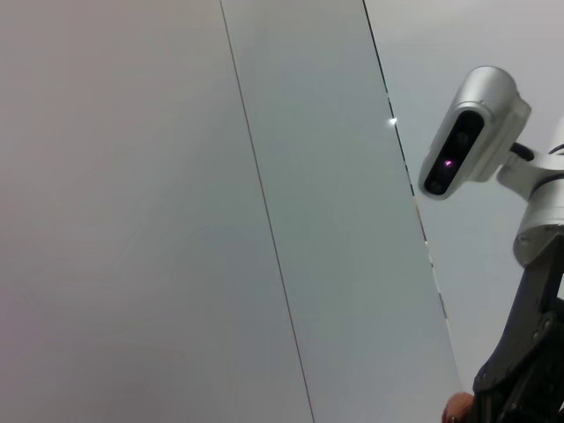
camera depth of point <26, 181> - 0.438 m.
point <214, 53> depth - 0.663 m.
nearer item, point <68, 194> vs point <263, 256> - Point <68, 194>.
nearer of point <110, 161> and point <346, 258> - Point <110, 161>.
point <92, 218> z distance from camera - 0.473 m.
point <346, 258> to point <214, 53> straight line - 0.332 m.
